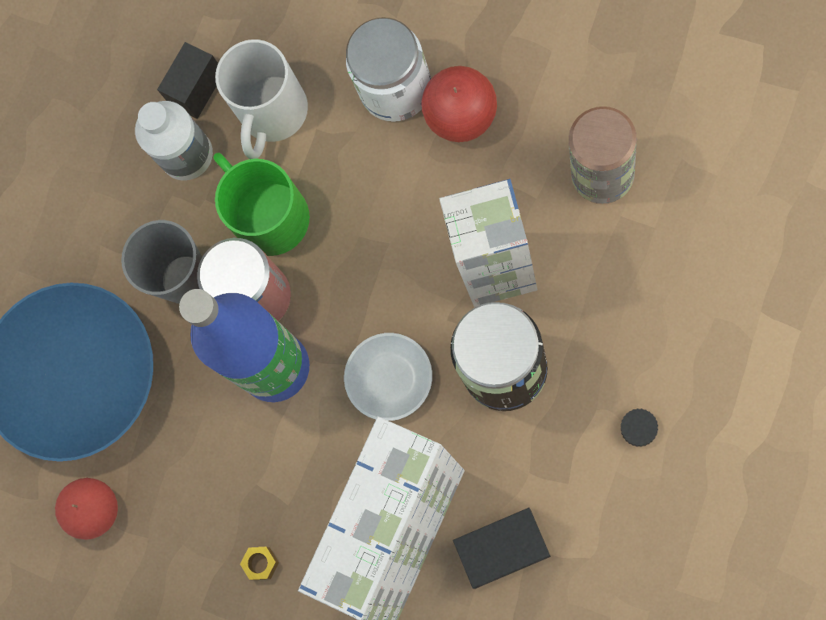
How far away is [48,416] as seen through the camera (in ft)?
5.087

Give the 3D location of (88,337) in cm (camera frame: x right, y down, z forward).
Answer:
(-35.0, 3.0, 156.6)

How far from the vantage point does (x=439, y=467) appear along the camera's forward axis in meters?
1.319

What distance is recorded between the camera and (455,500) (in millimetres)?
1482

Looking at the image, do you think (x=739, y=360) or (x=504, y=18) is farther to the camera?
(x=504, y=18)

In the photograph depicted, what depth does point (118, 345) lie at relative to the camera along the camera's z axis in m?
1.557

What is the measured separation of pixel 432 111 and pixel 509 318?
0.866 ft

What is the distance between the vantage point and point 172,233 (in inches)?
59.44

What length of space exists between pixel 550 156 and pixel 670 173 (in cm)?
12.8

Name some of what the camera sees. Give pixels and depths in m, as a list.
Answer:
- nut [249,559]: 1.483 m
- box [489,242]: 1.336 m

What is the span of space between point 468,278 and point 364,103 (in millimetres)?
269

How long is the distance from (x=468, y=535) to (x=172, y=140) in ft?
1.656

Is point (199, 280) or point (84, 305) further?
point (84, 305)

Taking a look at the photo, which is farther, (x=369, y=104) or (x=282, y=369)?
(x=369, y=104)

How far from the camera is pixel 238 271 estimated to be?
1.448 meters

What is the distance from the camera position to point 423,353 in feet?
4.927

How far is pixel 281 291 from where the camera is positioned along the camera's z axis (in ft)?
4.938

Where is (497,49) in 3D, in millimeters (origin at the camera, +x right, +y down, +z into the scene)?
(92, -283, 1580)
